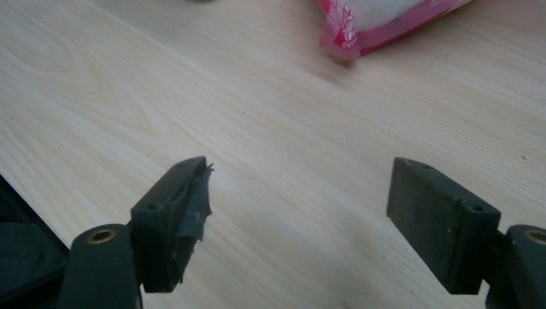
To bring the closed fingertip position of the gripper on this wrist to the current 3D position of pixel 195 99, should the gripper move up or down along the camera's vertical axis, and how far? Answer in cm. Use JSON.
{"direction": "up", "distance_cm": 3.8}

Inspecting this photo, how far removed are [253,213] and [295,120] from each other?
56 mm

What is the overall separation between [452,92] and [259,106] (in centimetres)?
11.0

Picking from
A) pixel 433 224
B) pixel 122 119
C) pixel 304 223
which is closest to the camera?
pixel 433 224

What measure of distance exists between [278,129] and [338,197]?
4.7 centimetres

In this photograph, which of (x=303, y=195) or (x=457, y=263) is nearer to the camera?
(x=457, y=263)

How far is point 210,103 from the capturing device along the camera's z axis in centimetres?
16.0

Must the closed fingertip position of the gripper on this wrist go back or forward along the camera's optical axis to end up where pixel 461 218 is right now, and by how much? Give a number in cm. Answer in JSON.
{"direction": "back", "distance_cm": 4.8}

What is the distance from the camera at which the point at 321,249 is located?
0.395 feet

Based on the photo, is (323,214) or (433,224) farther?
(323,214)

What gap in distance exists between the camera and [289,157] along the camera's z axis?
0.142 meters

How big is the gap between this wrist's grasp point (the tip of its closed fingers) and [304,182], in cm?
2.5

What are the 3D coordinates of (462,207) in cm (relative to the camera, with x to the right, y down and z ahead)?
(4.4, 1.2, 6.4)

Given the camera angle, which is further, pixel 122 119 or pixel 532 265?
pixel 122 119

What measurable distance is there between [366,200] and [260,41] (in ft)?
0.395

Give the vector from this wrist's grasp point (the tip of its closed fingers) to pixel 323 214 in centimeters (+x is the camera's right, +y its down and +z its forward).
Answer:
(1.5, 2.1, 1.5)

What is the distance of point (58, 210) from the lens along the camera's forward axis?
133 mm

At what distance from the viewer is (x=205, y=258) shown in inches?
4.74

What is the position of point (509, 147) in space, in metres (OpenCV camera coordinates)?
(0.120, -0.004, 0.141)

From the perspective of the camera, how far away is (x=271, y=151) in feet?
0.473

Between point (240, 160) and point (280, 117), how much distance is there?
0.033 metres

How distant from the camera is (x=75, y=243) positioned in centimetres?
5.9

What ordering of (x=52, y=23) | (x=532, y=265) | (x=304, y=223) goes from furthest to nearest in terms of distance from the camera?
(x=52, y=23) > (x=304, y=223) > (x=532, y=265)

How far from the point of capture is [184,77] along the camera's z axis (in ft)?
0.559

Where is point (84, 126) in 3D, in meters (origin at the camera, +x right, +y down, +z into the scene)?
(-0.105, -0.016, 0.156)

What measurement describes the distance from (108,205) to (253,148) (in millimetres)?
74

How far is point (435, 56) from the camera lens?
0.172 metres
